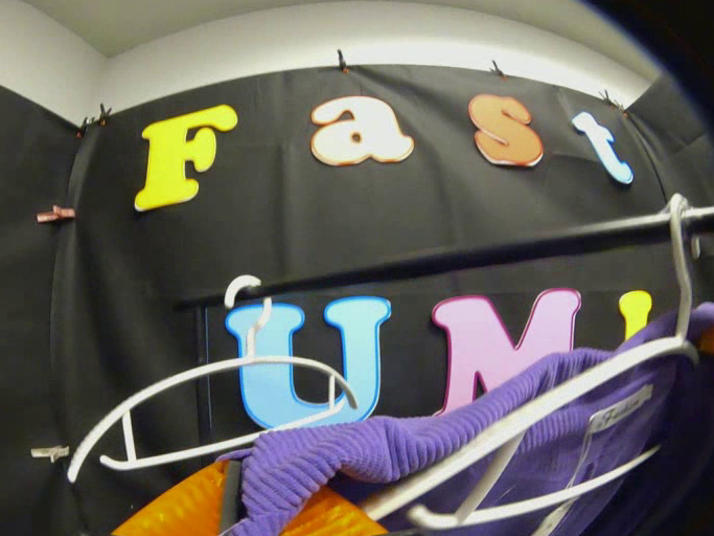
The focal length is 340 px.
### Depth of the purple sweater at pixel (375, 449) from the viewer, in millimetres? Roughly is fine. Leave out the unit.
112

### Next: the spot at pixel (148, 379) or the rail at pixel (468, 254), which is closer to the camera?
rail at pixel (468, 254)

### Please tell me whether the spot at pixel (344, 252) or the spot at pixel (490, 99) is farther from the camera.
spot at pixel (490, 99)

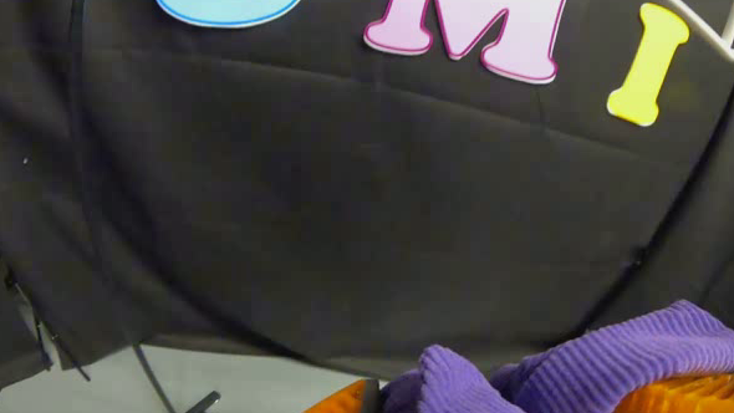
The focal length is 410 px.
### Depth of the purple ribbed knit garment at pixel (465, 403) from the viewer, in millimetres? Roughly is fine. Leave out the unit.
95

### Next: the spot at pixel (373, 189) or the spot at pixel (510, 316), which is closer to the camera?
spot at pixel (373, 189)

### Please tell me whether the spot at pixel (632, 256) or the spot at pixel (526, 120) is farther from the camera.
spot at pixel (632, 256)

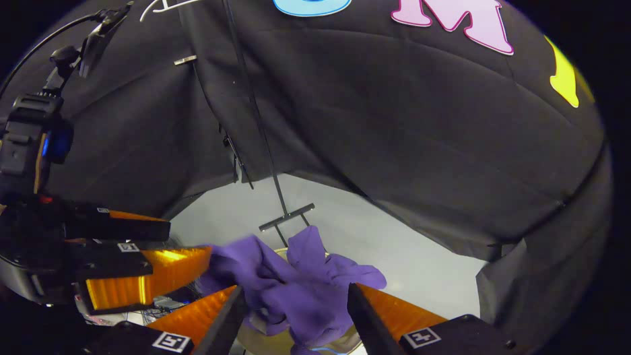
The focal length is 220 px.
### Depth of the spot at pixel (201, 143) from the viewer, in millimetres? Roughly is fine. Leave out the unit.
1017

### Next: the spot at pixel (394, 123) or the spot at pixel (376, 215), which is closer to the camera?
spot at pixel (394, 123)

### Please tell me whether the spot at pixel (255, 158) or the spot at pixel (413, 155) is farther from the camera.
spot at pixel (255, 158)

